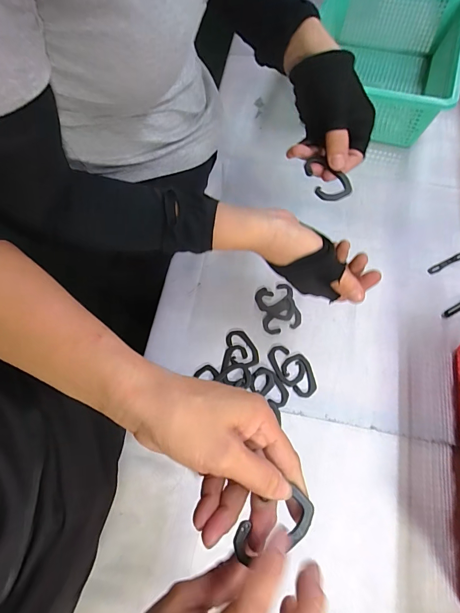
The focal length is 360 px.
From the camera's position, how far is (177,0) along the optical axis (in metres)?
0.25

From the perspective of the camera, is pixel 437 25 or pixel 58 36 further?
pixel 437 25

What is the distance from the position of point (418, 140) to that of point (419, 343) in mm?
391

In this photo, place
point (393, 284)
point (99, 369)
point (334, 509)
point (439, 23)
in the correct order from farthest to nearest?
point (439, 23) → point (393, 284) → point (334, 509) → point (99, 369)

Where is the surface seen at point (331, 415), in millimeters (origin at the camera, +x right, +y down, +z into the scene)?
(122, 131, 427)

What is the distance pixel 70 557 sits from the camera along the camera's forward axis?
0.28 m

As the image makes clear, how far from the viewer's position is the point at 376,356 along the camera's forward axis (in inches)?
18.00

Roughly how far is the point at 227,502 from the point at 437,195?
1.858 ft

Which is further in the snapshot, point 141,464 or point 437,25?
point 437,25

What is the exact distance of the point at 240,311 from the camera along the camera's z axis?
489 mm

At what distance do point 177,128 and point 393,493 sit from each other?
1.542 feet

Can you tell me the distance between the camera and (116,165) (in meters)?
0.37

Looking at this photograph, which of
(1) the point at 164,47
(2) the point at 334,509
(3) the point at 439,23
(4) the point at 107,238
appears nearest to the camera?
(1) the point at 164,47

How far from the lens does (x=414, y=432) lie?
1.360 ft

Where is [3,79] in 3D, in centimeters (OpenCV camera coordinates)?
(-12.1, -12.1, 19.0)

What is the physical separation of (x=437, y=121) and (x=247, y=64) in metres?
0.39

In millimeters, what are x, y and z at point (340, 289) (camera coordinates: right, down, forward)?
(104, -16, 334)

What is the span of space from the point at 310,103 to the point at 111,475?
41.3 centimetres

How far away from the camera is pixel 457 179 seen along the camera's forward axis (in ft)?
1.90

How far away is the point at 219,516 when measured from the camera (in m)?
0.21

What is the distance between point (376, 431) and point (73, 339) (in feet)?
1.18

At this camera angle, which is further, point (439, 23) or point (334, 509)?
point (439, 23)

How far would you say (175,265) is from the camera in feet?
1.70
